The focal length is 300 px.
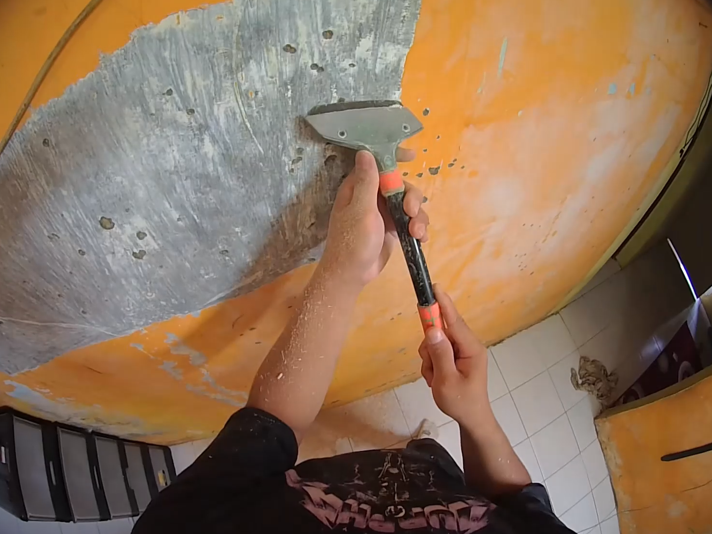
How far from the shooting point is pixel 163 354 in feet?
1.554

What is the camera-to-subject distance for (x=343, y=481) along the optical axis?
0.900 ft

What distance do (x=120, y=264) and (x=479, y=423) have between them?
1.504ft

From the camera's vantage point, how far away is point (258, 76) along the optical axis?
18.8cm

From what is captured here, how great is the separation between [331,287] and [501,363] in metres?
1.546

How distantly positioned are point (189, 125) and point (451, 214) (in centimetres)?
36.6

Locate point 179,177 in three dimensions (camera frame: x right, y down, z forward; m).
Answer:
(-0.162, -0.086, 0.232)

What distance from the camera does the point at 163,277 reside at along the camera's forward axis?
12.63 inches

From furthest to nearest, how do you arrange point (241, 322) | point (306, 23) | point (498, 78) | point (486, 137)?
point (241, 322) > point (486, 137) > point (498, 78) > point (306, 23)

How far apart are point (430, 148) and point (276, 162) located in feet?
0.560

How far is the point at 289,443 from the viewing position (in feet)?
1.026

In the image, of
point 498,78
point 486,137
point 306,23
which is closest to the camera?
point 306,23

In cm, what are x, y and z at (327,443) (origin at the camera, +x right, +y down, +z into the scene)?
(-14.3, 89.6, 131.2)

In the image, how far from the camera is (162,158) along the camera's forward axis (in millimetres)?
207

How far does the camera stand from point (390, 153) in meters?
0.249

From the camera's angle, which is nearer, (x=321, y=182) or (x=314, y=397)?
(x=321, y=182)

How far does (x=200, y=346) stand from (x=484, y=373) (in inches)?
19.44

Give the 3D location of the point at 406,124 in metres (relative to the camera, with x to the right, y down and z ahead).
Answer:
(0.047, -0.132, 0.250)

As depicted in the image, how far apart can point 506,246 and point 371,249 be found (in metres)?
0.461

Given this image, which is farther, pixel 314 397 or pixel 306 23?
pixel 314 397

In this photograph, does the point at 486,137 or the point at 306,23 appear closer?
the point at 306,23

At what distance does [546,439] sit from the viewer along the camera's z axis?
1196 mm

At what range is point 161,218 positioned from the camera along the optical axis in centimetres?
25.7
